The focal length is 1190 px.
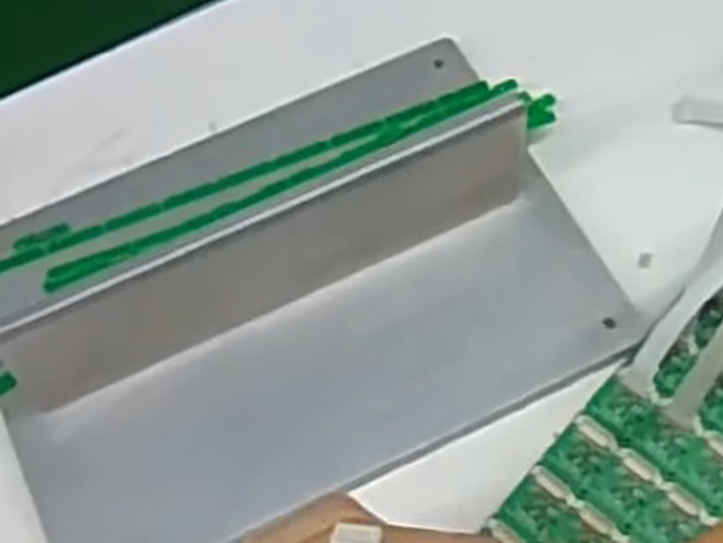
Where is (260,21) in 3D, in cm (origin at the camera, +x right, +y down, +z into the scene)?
(-3.9, -9.7, 46.3)

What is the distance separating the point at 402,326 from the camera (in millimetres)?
395

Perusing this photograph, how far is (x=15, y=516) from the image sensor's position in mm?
375

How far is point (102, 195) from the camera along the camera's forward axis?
0.424 meters

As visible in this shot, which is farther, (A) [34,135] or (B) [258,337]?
(A) [34,135]

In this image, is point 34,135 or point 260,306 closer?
point 260,306

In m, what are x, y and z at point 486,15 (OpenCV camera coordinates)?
(0.049, -0.100, 0.463)

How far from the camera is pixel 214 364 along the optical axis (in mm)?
388

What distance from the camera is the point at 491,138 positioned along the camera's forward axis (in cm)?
38.0

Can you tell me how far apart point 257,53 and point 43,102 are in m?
0.082

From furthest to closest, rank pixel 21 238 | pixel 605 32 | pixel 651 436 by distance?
pixel 605 32 → pixel 21 238 → pixel 651 436

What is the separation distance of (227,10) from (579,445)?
219mm

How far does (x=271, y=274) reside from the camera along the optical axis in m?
0.374

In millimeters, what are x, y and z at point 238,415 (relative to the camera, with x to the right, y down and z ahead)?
(-39, 46, 380)

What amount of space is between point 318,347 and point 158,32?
0.151 metres

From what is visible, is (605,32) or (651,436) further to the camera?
(605,32)

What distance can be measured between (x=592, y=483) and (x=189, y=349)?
13.5cm

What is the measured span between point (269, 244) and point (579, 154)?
0.137m

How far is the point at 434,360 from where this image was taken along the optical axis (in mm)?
389

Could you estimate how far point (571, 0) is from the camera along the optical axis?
46.9 centimetres

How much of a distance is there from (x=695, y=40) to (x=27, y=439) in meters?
0.285

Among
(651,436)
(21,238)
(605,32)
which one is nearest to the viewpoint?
(651,436)

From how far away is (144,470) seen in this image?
1.219 feet
